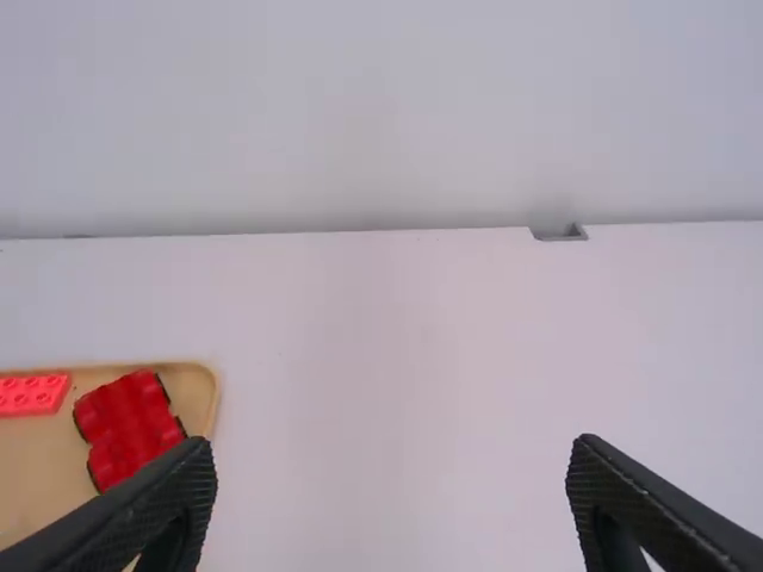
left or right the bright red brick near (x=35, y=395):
left
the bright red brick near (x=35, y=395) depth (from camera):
36.2cm
